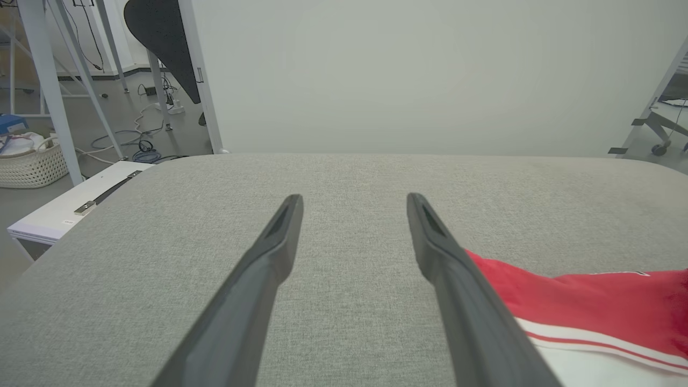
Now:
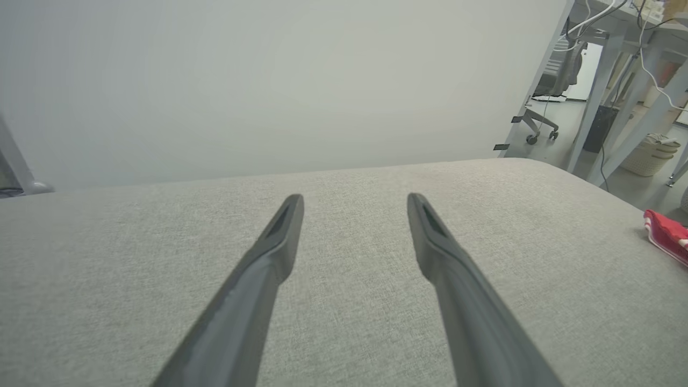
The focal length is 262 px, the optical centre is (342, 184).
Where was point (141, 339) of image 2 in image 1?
[354, 230]
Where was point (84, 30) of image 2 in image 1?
[272, 43]
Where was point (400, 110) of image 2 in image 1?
[510, 107]
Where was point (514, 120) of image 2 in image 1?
[635, 123]
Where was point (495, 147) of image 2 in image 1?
[611, 150]
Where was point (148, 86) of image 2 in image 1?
[307, 84]
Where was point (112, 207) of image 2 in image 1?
[305, 163]
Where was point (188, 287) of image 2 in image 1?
[372, 209]
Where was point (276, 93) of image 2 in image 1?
[399, 90]
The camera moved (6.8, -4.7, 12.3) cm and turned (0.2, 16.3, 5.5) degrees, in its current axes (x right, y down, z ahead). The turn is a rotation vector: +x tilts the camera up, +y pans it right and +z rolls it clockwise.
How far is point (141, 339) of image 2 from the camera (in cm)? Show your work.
Match in image 1: (354, 230)
Lens distortion: too large to triangulate
Estimated depth ~ 16.6 cm
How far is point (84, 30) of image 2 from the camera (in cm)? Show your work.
Match in image 1: (272, 43)
Lens distortion: too large to triangulate
Estimated depth ~ 39.3 cm
